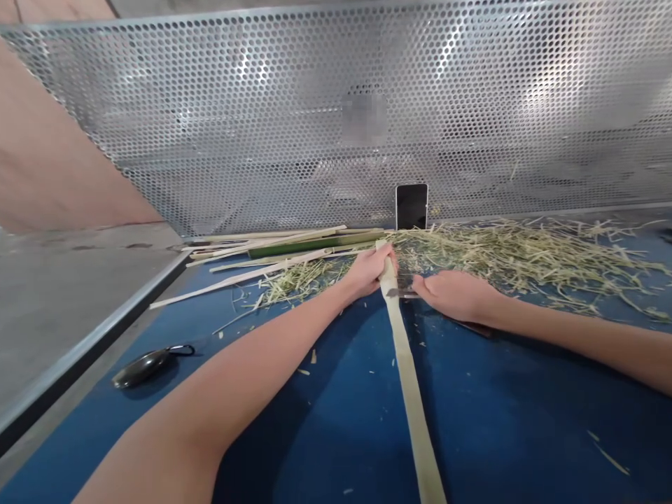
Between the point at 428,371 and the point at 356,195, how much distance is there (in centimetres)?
65.2

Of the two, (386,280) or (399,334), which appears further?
(386,280)

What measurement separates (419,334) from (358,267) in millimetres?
160

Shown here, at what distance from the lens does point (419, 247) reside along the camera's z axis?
51.5 centimetres

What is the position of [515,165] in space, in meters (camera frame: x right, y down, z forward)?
(0.626, -0.399, 0.716)

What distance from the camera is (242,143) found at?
58.5 centimetres

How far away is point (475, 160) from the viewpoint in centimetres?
71.0

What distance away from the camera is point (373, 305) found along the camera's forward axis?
1.202ft

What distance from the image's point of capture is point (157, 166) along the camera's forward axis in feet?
1.736

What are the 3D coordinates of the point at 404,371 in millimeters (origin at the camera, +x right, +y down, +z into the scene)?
(80, 184, 247)

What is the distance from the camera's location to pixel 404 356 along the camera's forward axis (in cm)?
25.7

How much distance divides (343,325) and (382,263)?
0.149 m

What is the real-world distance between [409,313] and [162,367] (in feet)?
1.178

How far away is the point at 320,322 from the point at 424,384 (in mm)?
158

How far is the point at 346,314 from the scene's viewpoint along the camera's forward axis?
1.181ft

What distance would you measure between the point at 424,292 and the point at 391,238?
0.875ft

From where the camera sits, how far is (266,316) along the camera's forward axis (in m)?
0.377

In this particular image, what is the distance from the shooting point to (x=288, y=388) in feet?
0.876

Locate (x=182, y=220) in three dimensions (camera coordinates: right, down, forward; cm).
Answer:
(-42.5, -11.4, 62.8)
